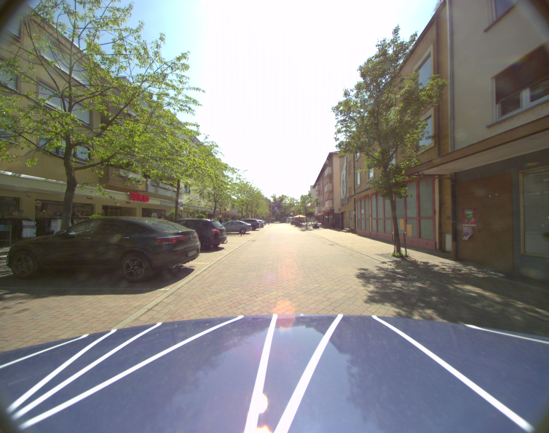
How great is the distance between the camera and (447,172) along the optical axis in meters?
5.83

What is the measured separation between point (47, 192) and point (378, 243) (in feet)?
59.7

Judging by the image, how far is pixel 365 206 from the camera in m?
17.0

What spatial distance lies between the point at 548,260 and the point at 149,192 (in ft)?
77.3

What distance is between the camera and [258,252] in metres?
9.93

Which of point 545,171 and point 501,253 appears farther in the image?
point 501,253

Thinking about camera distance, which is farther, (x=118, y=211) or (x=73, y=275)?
(x=118, y=211)

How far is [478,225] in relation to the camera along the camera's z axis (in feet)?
19.2

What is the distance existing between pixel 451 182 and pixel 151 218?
84.6 ft

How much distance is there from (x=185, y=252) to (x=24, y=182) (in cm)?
954

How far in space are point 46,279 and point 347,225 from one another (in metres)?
23.4

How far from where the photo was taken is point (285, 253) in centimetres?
941

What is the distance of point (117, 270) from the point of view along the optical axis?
179 inches

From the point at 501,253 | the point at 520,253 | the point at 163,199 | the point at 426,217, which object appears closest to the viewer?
the point at 520,253

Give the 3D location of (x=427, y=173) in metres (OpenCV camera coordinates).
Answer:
(4.67, -1.39, 5.94)

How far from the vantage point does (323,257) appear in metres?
8.49

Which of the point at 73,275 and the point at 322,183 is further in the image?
the point at 322,183

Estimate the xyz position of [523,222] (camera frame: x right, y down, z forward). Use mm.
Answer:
(6186, 110, 4815)

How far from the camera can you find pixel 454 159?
5000 mm

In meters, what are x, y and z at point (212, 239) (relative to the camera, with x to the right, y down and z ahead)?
(-3.11, 1.05, 9.50)

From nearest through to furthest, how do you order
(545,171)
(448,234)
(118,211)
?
(545,171), (448,234), (118,211)

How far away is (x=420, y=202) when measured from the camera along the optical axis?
371 inches

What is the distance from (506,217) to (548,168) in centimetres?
135
